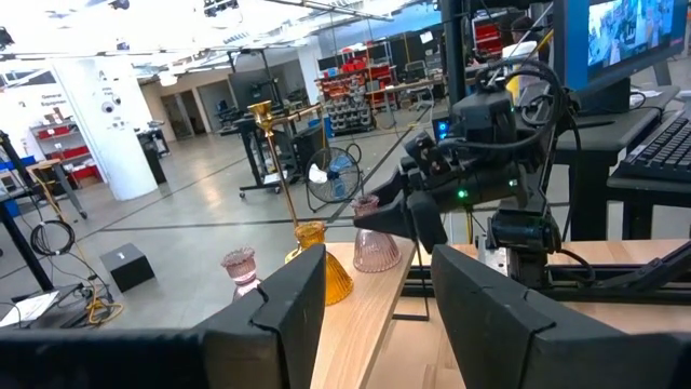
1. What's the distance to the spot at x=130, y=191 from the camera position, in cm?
~538.4 centimetres
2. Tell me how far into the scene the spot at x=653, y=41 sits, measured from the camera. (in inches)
~32.6 inches
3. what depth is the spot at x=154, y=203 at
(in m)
~5.098 metres
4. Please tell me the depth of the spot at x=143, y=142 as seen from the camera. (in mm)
~5563 millimetres
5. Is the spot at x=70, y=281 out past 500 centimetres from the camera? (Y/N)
N
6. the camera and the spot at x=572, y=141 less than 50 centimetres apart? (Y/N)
N
